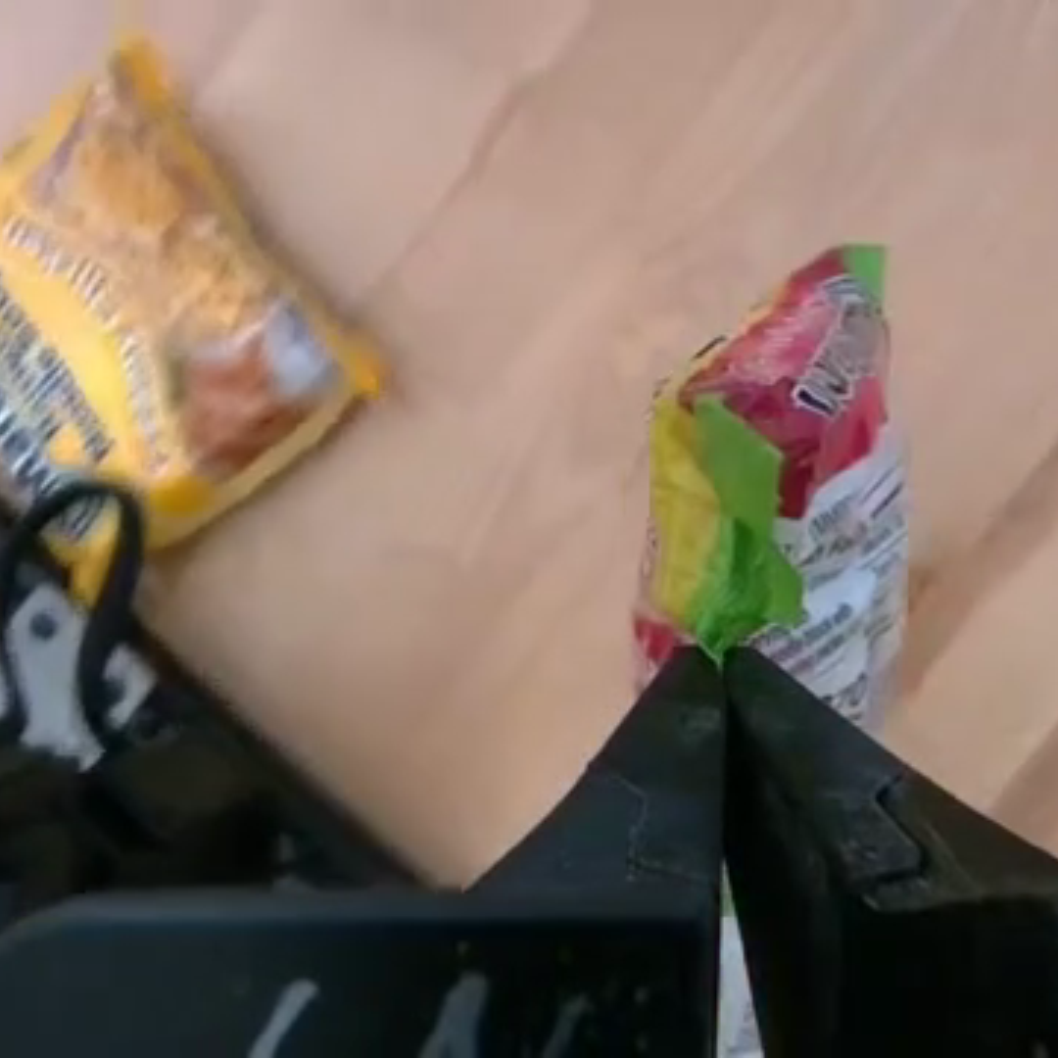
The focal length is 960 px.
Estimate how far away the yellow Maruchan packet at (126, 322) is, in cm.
29.1
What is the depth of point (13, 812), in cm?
16.6
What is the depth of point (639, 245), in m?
0.282
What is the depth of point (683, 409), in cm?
11.0
